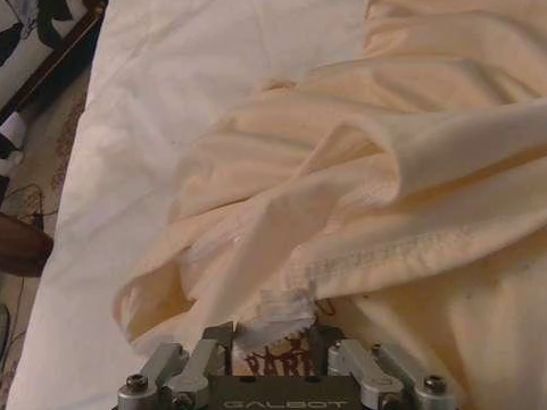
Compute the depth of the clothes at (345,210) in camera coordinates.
approx. 20.3 cm
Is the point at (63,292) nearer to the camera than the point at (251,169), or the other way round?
the point at (251,169)
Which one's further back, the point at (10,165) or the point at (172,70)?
the point at (10,165)
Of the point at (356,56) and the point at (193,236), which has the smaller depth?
the point at (193,236)
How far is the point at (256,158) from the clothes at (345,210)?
approx. 11.0 cm
